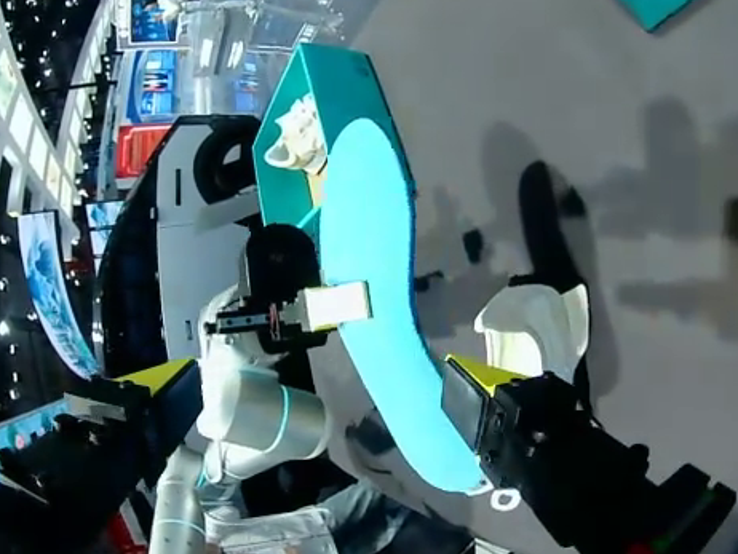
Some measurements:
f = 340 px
Need depth of the blue insole near column 379, row 289 from the camera. Measure in centimetres. Don't use digits.
nineteen centimetres
How far off is pixel column 139, row 64 from whoever took this picture in centimetres? Don't use digits.
four hundred sixty-four centimetres
Pixel column 569, row 193 is how far from the camera in centimetres? Don't use digits.
thirty-one centimetres
